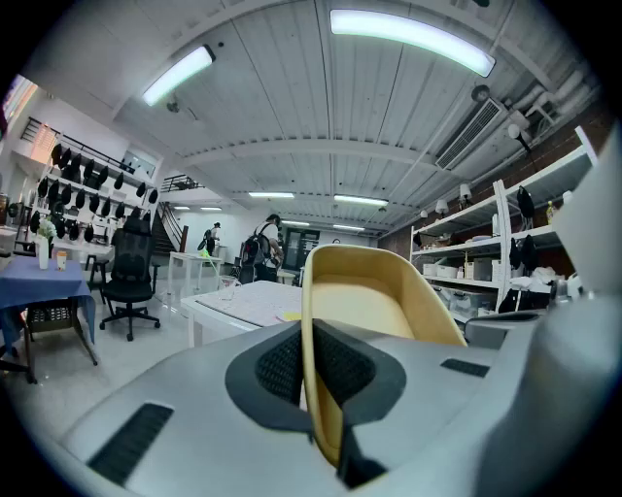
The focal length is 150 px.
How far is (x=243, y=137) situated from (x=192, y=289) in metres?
3.441

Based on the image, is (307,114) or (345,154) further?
(345,154)

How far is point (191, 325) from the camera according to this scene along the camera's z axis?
1.506ft

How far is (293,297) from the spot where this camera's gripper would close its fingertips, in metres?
0.817

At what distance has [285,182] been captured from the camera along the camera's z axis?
12.538 ft

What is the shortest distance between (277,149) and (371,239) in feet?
15.797

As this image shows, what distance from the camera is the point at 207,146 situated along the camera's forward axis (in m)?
2.330

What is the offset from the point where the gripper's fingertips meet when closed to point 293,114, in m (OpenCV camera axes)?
(-0.271, -2.005, 1.564)

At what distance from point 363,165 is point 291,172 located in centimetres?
170.1

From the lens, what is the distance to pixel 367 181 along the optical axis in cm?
317.5

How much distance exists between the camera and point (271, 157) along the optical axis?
2.786 m

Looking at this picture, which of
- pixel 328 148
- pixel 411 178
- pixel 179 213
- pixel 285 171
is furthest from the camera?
pixel 179 213

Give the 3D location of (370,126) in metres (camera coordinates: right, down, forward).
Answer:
(0.870, -1.789, 1.695)

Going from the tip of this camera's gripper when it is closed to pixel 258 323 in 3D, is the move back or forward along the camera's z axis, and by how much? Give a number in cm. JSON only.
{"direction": "forward", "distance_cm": 35.2}

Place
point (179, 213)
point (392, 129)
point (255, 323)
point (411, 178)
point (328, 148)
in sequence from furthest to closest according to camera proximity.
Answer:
point (179, 213), point (411, 178), point (328, 148), point (392, 129), point (255, 323)

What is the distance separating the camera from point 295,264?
6043mm

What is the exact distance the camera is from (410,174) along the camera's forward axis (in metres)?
2.521

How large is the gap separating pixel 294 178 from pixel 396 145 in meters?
2.448

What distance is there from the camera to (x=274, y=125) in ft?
6.281

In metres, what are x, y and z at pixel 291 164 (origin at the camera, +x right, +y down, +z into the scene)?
(-0.448, -1.872, 2.984)

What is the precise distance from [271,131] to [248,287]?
252.3cm

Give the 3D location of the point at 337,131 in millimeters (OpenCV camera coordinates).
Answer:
(414, -1835, 1919)

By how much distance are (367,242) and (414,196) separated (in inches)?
105.78

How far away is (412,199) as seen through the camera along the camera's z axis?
3515 millimetres

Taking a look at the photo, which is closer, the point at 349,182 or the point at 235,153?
the point at 235,153

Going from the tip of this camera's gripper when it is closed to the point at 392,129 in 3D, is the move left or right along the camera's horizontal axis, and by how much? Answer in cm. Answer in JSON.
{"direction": "right", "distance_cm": 117.5}

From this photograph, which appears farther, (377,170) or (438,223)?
(377,170)
